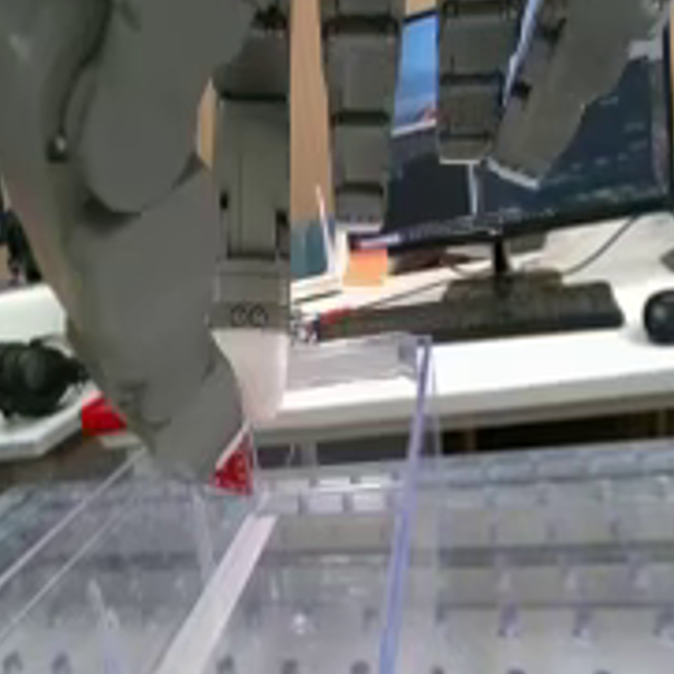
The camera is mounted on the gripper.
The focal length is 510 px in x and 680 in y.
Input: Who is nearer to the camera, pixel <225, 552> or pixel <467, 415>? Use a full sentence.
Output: The nearer to the camera, of pixel <225, 552> and pixel <467, 415>, is pixel <225, 552>.
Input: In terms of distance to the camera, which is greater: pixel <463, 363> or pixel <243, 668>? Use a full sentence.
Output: Looking at pixel <463, 363> and pixel <243, 668>, the one further back is pixel <463, 363>.
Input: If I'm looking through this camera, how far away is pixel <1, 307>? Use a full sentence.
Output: Pixel <1, 307> lies at roughly 100.4 cm from the camera.
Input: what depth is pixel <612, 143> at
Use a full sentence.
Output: Pixel <612, 143> is at a depth of 81.2 cm.
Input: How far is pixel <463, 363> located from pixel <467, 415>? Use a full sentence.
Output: The 3D distance between pixel <463, 363> and pixel <467, 415> comes to 8.7 cm.
